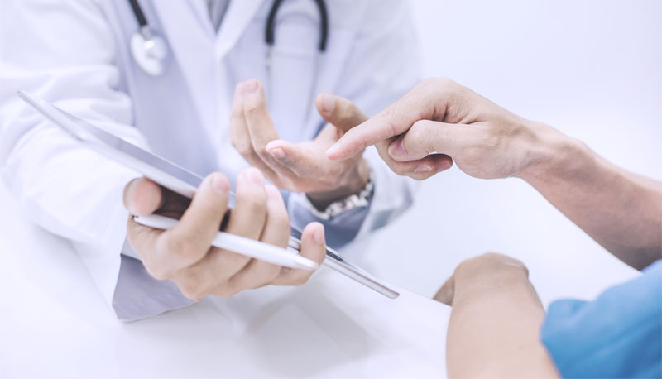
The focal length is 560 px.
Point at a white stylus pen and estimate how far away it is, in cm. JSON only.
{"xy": [239, 244], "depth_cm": 34.8}
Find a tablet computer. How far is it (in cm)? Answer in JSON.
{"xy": [174, 177], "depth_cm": 32.7}
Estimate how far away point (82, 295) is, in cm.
44.6
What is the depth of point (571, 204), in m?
0.508
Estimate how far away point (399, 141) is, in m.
0.442
